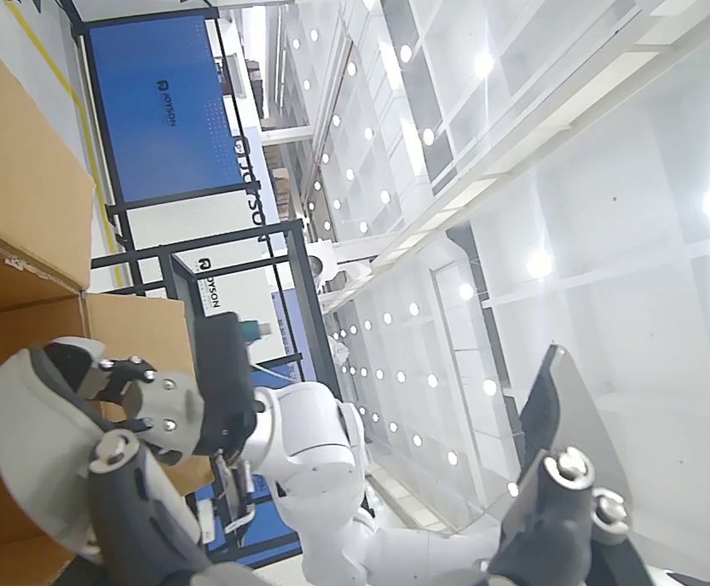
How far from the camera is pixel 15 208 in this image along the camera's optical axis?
11.04 inches

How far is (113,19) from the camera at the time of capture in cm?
333.5

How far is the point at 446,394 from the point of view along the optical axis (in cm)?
594.3

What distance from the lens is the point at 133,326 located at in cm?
44.0

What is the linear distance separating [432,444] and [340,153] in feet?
15.436

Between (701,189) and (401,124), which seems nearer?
(701,189)

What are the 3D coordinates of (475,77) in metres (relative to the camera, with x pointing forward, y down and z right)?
(4.644, -2.350, 1.312)

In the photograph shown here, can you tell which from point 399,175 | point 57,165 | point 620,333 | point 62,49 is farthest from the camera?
point 399,175

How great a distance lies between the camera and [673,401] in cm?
372.8

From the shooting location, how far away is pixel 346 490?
0.391 m

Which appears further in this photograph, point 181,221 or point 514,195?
point 514,195

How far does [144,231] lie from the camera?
3161 mm

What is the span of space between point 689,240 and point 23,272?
452.7cm

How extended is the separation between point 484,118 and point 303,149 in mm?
2680

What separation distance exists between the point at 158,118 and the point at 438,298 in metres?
4.077

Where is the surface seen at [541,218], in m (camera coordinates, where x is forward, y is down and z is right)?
(4.706, -0.836, 2.111)

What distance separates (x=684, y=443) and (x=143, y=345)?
4.884 metres

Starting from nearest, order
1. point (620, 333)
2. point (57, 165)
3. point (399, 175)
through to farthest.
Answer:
point (57, 165) → point (620, 333) → point (399, 175)

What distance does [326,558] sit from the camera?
16.17 inches

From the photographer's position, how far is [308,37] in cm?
559.3

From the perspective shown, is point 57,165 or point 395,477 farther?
point 395,477

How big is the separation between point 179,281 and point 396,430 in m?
6.220

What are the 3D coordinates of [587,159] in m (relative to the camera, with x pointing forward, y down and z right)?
(4.277, -1.361, 2.382)
